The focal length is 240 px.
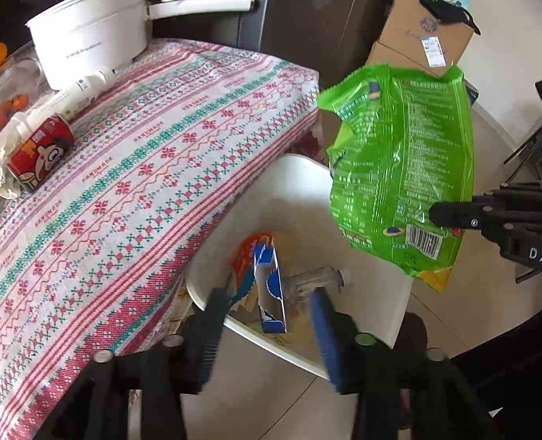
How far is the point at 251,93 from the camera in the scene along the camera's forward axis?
0.935 feet

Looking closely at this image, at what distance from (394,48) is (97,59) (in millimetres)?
998

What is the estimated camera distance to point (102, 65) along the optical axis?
0.266 m

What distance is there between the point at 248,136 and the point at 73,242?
19.6 cm

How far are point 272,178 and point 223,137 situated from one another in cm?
7.6

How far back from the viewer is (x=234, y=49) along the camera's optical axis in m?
0.368

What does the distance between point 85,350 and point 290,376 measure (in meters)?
0.387

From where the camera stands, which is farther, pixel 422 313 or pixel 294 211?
pixel 422 313

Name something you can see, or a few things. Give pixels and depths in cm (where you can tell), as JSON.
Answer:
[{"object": "white tube", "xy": [76, 96]}, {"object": "bin", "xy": [238, 250]}, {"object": "bag", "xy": [400, 163]}, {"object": "white pot", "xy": [91, 33]}, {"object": "blue box", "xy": [271, 286]}, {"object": "patterned cloth", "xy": [139, 187], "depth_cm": 19.4}]

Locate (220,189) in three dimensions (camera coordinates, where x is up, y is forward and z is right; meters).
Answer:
(0.026, 0.204, -0.043)

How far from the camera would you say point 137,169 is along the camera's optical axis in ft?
0.670

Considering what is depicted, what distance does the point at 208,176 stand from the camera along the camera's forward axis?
208 mm

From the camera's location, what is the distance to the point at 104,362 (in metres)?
0.059

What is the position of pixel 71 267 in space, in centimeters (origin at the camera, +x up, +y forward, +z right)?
(-3.6, 14.6, -16.2)

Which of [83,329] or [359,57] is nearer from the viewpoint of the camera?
[83,329]

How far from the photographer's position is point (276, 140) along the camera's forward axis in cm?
24.6

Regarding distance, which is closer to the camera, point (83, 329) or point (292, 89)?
point (83, 329)

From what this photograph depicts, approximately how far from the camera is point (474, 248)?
0.652m
